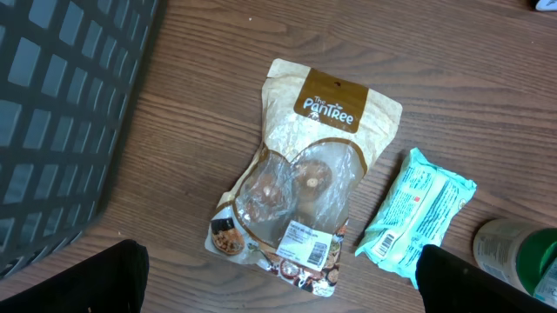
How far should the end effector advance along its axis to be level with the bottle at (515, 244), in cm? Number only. 12.5
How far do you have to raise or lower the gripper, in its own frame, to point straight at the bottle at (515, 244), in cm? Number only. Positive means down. 11.3
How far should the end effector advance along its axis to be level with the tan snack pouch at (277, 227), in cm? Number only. 15.3
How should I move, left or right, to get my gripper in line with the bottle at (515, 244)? right
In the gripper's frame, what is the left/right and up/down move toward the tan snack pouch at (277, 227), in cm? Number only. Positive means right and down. [-0.2, 11.6]
